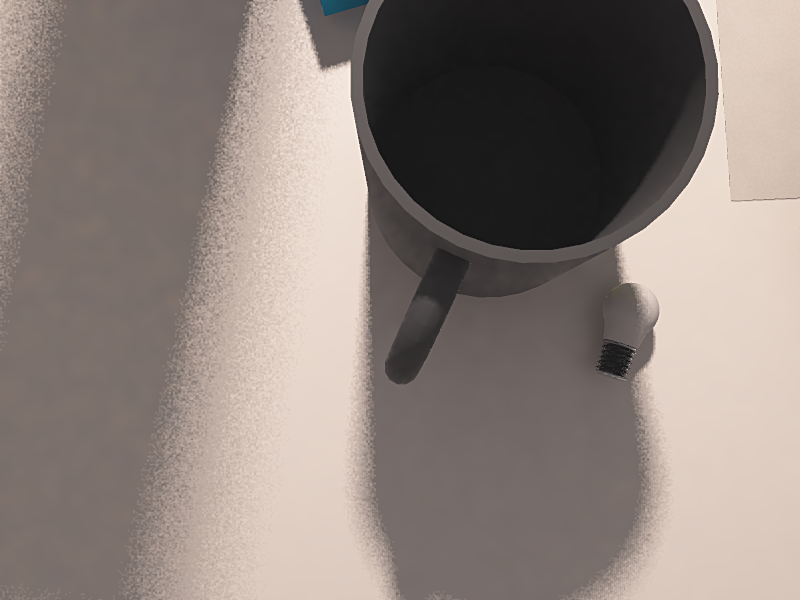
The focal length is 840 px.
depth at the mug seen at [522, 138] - 30.6 cm.
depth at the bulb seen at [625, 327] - 28.8 cm.
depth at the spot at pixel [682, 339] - 30.5 cm.
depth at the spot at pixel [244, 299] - 30.6 cm.
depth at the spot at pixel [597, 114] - 29.1 cm.
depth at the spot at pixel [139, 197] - 30.8 cm.
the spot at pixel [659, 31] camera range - 22.0 cm.
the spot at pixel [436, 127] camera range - 30.6 cm.
